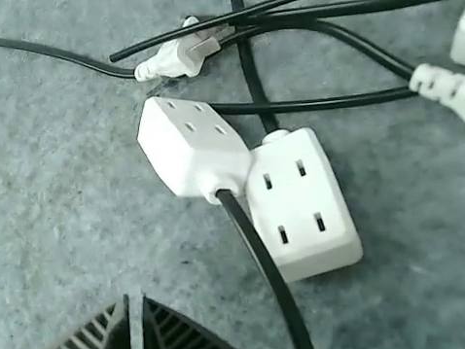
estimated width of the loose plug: 1.6cm
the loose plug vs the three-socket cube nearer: the three-socket cube
